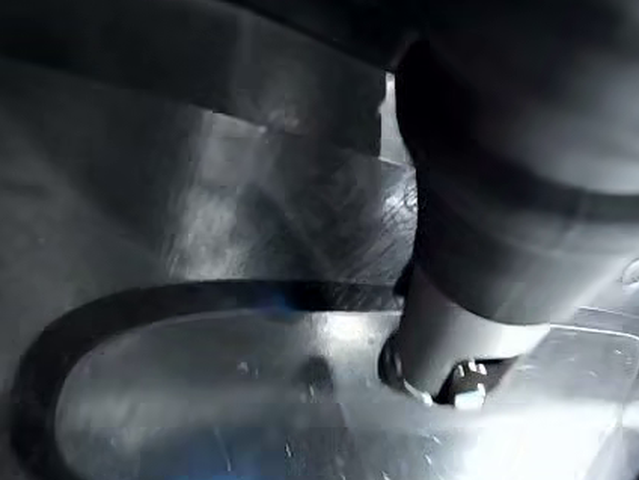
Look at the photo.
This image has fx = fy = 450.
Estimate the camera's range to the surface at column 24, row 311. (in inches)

It's 4.6 inches away.

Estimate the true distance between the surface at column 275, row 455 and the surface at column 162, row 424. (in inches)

Just about 1.2 inches.

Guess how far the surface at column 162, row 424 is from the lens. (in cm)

12.2 centimetres or so.

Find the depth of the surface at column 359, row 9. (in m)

Somewhere near 0.115 metres.

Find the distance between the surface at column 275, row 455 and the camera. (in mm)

128 millimetres from the camera.

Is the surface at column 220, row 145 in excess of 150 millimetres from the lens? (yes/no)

No.

